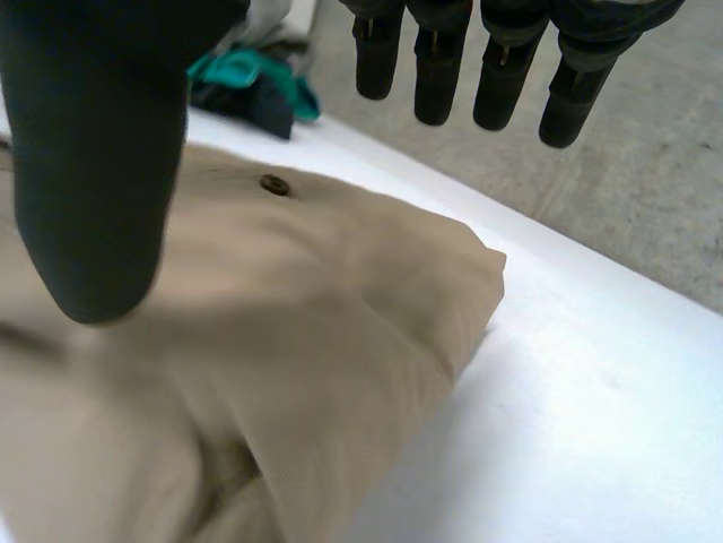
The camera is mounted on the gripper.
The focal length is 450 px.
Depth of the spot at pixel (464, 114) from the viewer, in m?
0.683 m
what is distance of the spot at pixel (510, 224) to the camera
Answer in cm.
57.2 cm
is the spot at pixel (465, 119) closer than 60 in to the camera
Yep
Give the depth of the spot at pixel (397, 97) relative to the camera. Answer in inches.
29.2 in
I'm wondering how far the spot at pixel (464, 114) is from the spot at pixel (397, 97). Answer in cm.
12.4 cm
